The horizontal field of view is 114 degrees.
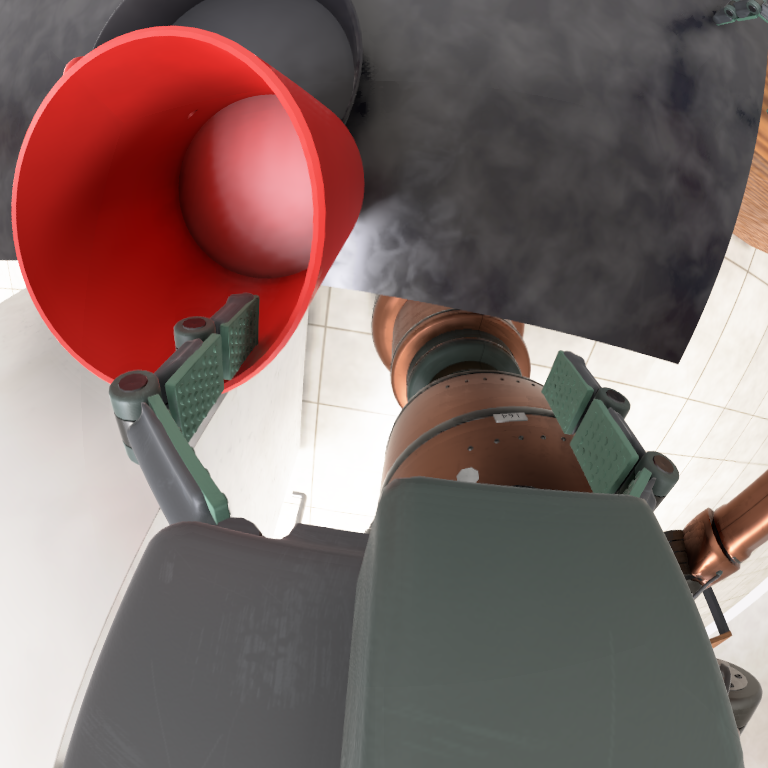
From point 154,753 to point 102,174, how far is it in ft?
0.83

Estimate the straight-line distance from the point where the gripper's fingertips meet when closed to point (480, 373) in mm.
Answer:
516

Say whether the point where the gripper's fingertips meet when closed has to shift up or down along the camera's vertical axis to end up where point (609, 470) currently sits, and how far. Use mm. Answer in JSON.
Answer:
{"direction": "down", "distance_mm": 48}

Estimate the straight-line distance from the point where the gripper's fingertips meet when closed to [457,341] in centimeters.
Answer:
72.1

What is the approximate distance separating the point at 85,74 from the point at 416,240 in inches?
12.30

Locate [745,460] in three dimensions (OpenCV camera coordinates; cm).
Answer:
(248.7, 52.6, 178.6)

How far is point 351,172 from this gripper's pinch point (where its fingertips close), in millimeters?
99

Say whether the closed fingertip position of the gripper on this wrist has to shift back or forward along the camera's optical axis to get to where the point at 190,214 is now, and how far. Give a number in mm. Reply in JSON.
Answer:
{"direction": "forward", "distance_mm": 94}

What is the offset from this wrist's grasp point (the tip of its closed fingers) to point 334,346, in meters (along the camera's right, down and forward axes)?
(-0.204, -0.128, 1.312)

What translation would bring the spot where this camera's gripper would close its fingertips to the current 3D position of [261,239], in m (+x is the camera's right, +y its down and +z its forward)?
(-0.108, -0.096, 0.107)

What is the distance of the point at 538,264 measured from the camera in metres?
0.36

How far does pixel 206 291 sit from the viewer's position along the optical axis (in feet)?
0.83

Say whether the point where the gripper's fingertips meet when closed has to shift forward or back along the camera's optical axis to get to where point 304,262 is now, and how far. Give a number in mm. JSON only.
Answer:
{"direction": "forward", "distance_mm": 117}

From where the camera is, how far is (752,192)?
1.477ft

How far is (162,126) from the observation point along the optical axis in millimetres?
182

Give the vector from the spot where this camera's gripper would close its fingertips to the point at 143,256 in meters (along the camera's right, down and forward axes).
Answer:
(-0.175, -0.069, 0.046)

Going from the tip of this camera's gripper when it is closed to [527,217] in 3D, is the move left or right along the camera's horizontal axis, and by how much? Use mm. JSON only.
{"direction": "right", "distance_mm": 129}

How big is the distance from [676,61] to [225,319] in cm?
49.0

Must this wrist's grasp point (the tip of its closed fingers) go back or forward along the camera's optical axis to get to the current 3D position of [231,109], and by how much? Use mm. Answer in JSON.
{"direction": "forward", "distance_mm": 49}

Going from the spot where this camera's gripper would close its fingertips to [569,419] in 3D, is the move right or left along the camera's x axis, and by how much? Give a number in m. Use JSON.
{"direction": "right", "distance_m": 0.067}
